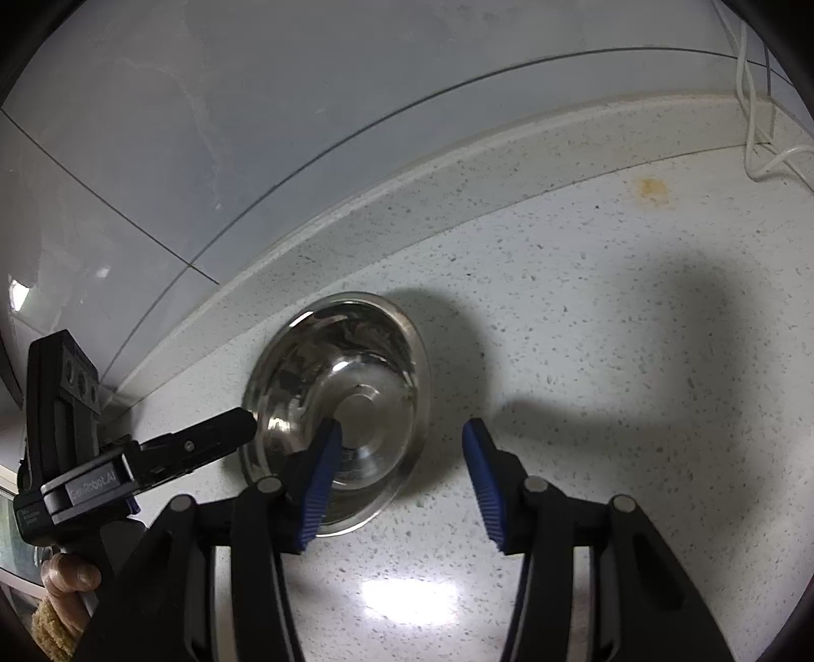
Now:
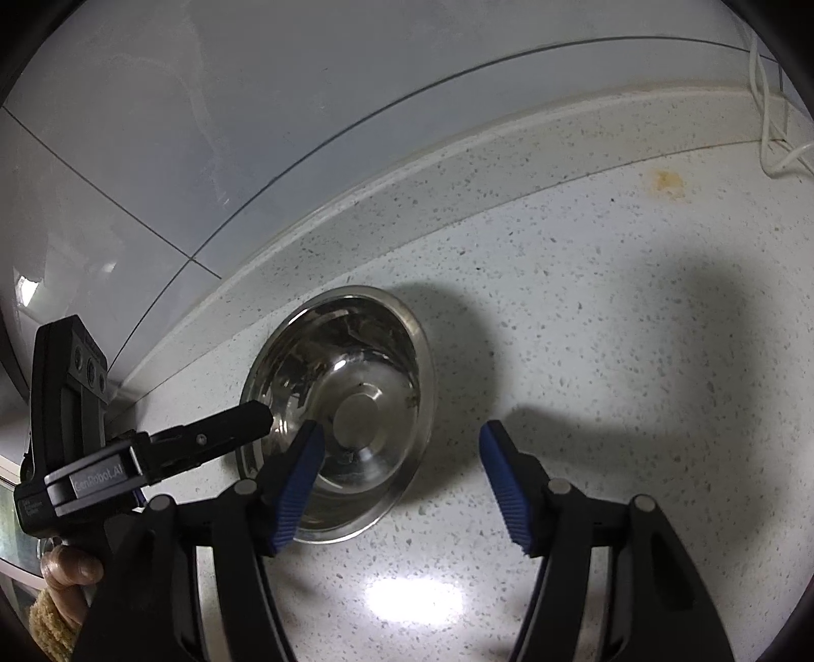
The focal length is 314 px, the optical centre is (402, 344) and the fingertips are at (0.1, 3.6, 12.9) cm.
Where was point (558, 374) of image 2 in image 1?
[545, 373]
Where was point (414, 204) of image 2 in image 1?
[408, 213]
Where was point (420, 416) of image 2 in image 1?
[417, 414]
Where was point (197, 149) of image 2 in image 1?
[200, 154]
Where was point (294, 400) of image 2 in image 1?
[295, 401]
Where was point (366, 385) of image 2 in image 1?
[363, 386]
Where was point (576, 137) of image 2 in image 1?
[563, 147]
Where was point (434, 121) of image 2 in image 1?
[428, 133]
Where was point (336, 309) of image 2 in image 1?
[334, 314]
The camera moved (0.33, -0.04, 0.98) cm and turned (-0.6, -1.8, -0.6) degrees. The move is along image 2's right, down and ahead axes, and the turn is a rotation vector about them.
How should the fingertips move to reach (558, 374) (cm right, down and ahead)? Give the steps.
In image 1: (545, 373)
Lens distortion: small
Without the rotation = (545, 373) rotated by (0.6, 1.8, 0.6) degrees = (557, 372)
Shift in y = 372 - 374 = -2 px, too small to triangulate
Depth by eye ~ 12.9 cm
Right of the camera ~ 7.1 cm
Down from the camera ~ 1.3 cm
Offset = (right, down, depth) - fingertips = (7.1, 1.3, 12.9) - (0.1, 3.6, 12.9) = (7.0, -2.3, 0.0) cm
Would the fingertips close on that exact spot? no
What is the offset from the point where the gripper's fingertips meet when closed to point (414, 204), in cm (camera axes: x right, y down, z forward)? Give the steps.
In image 1: (408, 213)
Lens distortion: small
Without the rotation = (408, 213) rotated by (0.6, 1.8, 0.6) degrees = (419, 209)
Shift in x = 419 - 414 = 5 px, too small to triangulate
Depth by eye ~ 19.1 cm
Right of the camera ~ 0.8 cm
Down from the camera ~ -9.2 cm
Offset = (right, down, depth) - fingertips = (0.8, -9.2, 19.1) - (0.1, 3.6, 12.9) = (0.7, -12.8, 6.2) cm
Would the fingertips close on that exact spot? no
